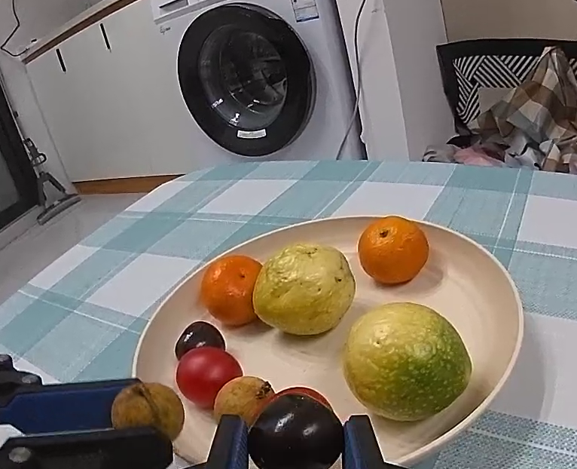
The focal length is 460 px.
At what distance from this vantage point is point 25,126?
2.249m

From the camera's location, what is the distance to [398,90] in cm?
175.3

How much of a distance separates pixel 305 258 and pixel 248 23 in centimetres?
151.1

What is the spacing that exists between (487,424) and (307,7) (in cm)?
168.4

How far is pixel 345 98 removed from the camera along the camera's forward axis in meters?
1.775

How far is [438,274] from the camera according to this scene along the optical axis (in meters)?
0.255

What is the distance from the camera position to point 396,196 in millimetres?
375

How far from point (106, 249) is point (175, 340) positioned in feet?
0.703

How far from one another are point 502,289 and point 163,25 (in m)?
1.759

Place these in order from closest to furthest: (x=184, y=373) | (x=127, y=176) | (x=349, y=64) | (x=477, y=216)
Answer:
(x=184, y=373), (x=477, y=216), (x=349, y=64), (x=127, y=176)

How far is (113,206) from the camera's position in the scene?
2.164 meters

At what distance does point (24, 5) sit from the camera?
2089 mm

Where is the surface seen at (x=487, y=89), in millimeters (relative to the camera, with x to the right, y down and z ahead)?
(753, -585, 1605)

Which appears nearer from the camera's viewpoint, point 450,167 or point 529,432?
point 529,432

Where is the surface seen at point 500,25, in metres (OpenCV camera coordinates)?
(1.091, -1.152, 2.082)

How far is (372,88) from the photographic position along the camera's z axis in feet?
5.909

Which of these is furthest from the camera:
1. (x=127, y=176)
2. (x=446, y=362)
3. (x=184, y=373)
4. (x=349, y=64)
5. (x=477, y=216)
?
(x=127, y=176)

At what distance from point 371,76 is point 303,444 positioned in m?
1.840

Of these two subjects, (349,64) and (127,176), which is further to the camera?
(127,176)

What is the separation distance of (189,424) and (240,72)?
1.725 metres

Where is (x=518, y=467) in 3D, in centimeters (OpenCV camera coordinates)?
(8.9, 8.6, 14.4)

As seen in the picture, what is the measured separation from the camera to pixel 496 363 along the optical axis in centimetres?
17.9

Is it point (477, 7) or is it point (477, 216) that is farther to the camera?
point (477, 7)
